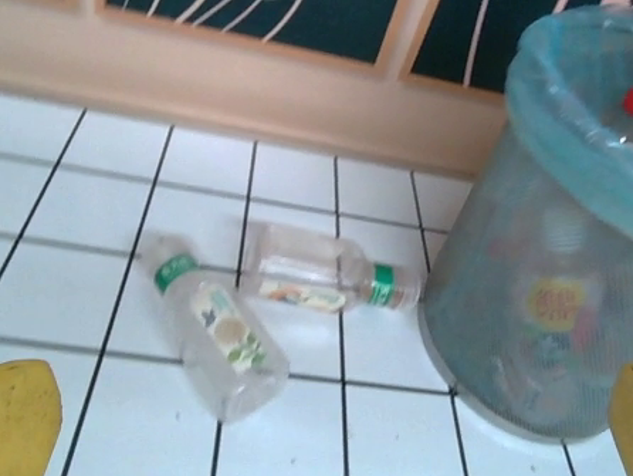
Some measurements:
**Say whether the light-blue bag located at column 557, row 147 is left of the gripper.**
nope

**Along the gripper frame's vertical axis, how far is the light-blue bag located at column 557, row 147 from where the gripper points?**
0.052 m down

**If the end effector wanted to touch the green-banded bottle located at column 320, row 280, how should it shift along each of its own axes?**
0.009 m left, 0.223 m down, 0.338 m forward

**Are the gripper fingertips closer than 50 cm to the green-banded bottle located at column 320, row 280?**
yep

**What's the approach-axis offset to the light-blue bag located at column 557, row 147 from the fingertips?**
0.233 m

